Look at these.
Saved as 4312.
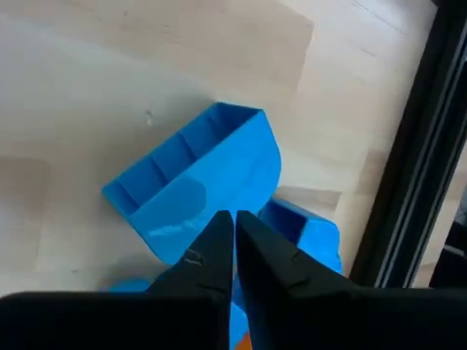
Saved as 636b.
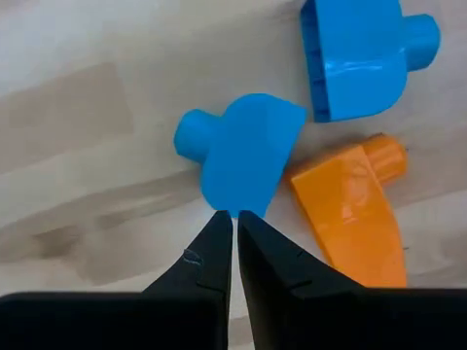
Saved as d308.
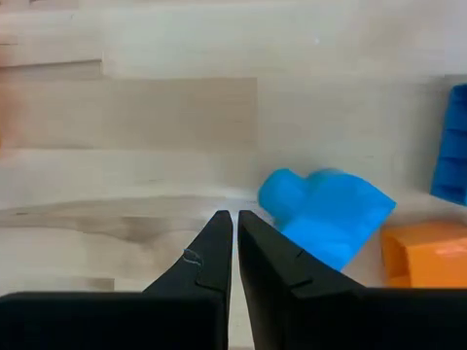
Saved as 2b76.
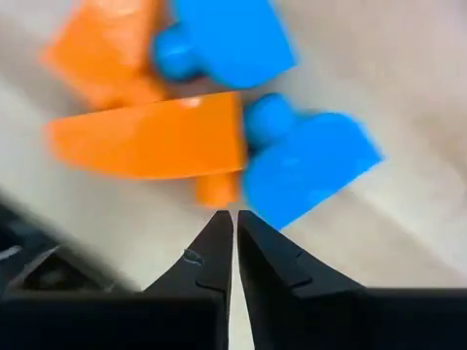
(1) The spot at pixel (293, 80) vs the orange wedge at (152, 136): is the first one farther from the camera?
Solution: yes
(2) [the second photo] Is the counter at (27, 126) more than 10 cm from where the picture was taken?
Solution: yes
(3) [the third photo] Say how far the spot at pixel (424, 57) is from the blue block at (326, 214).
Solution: ~10.7 cm
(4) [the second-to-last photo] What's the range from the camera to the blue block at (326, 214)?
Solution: The depth is 16.8 cm.
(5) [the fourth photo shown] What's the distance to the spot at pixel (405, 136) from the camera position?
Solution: 18.2 cm from the camera.
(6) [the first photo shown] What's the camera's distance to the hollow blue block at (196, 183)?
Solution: Roughly 11.1 cm.
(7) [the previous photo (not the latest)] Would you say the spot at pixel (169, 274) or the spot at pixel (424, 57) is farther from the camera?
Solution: The spot at pixel (424, 57) is deeper.
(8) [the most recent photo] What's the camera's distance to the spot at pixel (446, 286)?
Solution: The camera is 21.2 cm from the spot at pixel (446, 286).
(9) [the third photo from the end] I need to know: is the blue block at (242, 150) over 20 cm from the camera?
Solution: no
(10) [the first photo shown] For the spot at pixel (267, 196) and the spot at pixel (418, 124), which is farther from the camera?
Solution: It would be the spot at pixel (418, 124).
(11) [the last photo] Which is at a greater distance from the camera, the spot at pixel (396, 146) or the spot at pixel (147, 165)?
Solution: That's the spot at pixel (396, 146).
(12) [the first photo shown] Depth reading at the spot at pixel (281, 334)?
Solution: 6.4 cm from the camera.
